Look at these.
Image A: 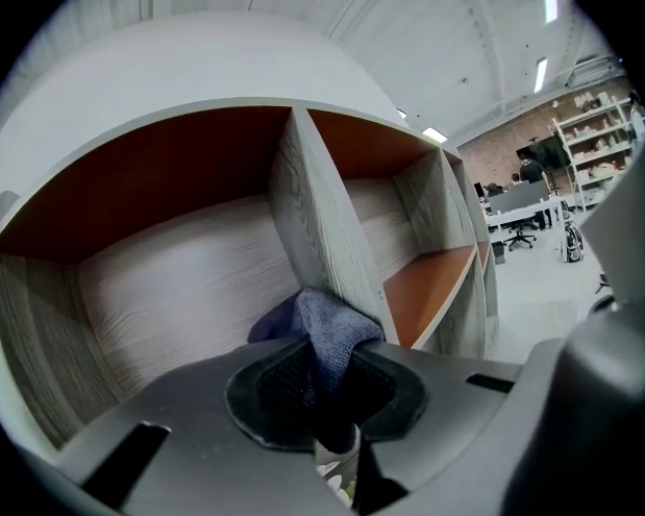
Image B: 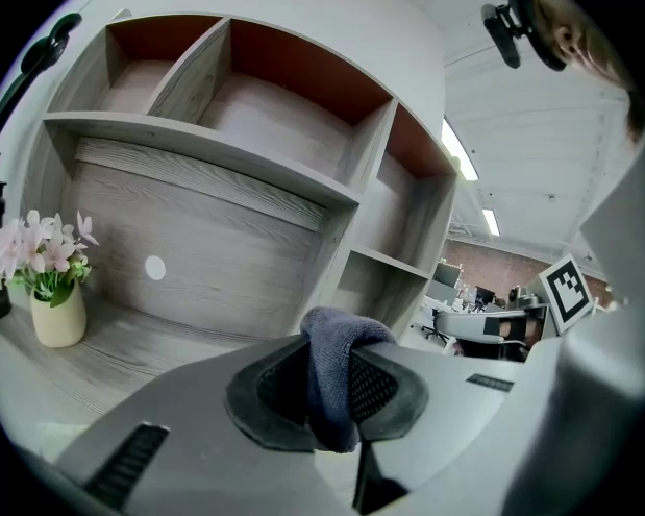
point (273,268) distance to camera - 306mm
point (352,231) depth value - 212mm
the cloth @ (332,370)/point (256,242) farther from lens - point (256,242)
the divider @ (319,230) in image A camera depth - 114mm
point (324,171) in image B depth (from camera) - 308mm
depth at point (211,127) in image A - 71mm
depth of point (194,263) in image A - 149mm
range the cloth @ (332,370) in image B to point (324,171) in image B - 338mm
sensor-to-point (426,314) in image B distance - 2970mm
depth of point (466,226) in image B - 3041mm
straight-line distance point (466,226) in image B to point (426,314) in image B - 2383mm
